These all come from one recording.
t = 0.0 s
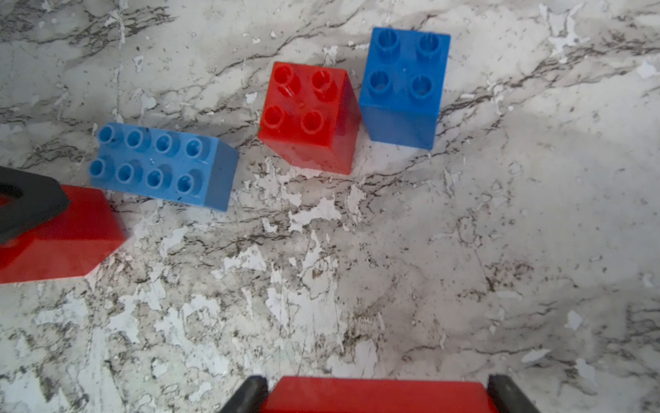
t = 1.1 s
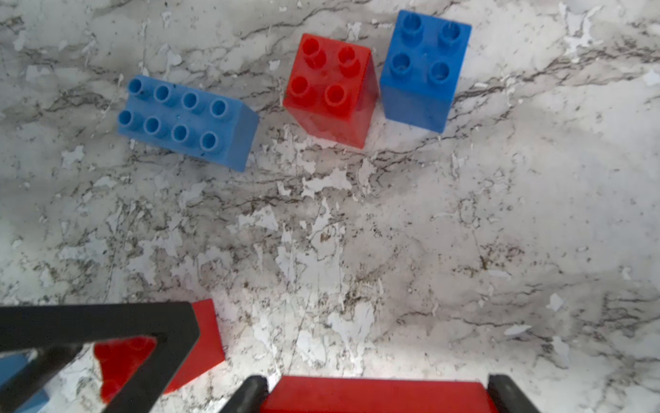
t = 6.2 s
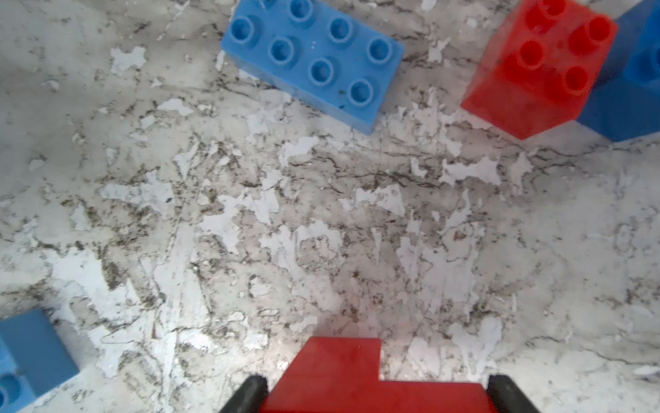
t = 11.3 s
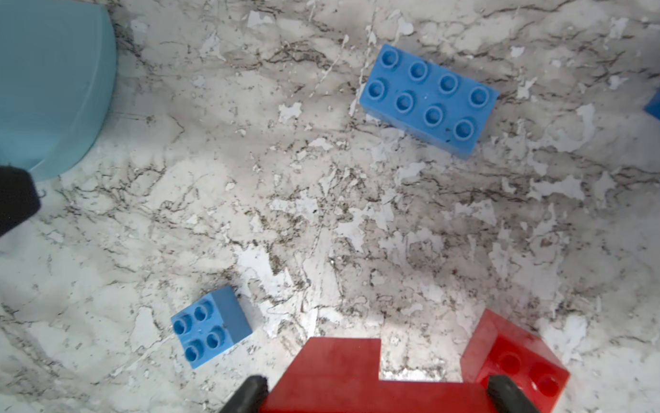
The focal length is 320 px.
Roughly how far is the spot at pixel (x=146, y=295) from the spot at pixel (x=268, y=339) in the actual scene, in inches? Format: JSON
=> {"answer_in": 3.6}
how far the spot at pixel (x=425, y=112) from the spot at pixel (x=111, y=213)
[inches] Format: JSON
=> {"answer_in": 8.7}
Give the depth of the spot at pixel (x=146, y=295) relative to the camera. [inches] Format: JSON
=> {"answer_in": 9.2}
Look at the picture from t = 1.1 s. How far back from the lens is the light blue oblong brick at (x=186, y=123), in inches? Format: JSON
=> {"answer_in": 6.9}
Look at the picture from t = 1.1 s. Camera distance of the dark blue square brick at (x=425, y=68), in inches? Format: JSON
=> {"answer_in": 5.2}
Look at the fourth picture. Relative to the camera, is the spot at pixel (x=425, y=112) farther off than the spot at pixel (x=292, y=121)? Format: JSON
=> {"answer": false}
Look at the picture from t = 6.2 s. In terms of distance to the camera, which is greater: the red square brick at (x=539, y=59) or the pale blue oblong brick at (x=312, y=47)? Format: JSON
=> {"answer": "pale blue oblong brick"}
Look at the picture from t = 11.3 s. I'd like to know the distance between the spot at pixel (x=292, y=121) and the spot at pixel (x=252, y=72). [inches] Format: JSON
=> {"answer_in": 1.6}
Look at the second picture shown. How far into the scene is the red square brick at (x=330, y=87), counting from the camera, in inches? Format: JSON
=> {"answer_in": 5.4}
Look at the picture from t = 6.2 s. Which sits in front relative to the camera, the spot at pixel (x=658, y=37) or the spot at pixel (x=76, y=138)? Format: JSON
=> {"answer": "spot at pixel (x=658, y=37)"}
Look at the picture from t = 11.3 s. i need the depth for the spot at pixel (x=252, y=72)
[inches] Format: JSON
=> {"answer_in": 8.4}
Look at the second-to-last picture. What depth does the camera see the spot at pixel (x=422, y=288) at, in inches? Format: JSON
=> {"answer_in": 5.5}
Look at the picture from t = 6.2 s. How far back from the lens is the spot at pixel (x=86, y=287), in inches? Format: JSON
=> {"answer_in": 6.1}
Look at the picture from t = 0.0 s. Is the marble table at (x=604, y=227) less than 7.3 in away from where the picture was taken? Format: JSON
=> {"answer": true}
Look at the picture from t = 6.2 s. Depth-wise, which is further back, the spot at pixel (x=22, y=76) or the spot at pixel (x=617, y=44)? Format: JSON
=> {"answer": "spot at pixel (x=22, y=76)"}
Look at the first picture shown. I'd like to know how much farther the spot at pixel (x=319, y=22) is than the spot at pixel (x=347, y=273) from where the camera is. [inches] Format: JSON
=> {"answer_in": 1.0}
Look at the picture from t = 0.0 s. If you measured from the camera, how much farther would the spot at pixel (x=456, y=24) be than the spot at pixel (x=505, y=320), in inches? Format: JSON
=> {"answer_in": 1.1}
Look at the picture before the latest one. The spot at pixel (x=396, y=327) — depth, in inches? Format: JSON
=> {"answer_in": 5.5}
